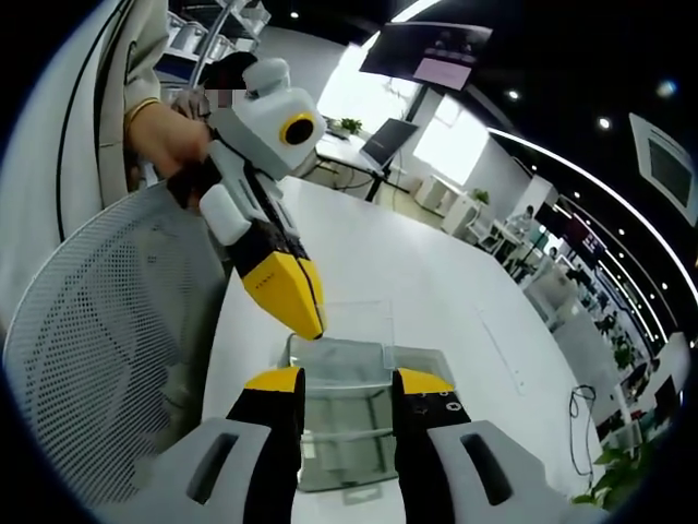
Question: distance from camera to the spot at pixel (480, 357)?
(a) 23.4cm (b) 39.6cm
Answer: (b)

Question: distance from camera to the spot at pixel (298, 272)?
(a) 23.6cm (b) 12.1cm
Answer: (b)

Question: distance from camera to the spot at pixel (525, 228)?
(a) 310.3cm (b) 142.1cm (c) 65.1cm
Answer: (a)

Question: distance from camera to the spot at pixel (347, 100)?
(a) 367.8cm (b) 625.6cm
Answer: (a)

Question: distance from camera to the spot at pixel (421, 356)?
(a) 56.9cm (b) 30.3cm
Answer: (b)

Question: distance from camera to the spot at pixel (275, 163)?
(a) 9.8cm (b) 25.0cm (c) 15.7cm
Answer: (c)

